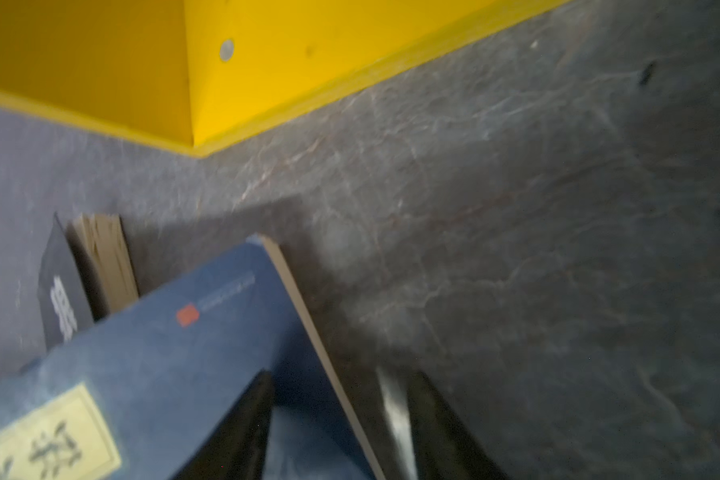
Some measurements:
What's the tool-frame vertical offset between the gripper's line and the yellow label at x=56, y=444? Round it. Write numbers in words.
One inch down
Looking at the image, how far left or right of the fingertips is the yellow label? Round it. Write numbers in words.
Four inches left
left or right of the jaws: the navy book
Left
